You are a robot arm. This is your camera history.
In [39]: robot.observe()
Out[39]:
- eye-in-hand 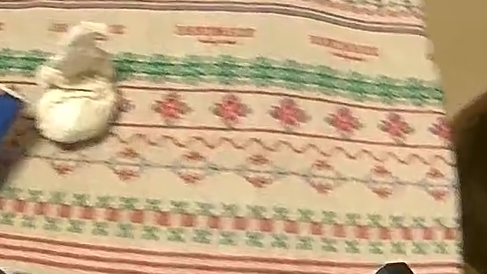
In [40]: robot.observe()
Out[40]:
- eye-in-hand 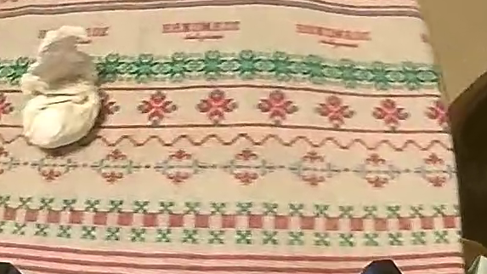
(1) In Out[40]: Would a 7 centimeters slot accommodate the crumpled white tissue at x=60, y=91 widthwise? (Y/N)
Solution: Y
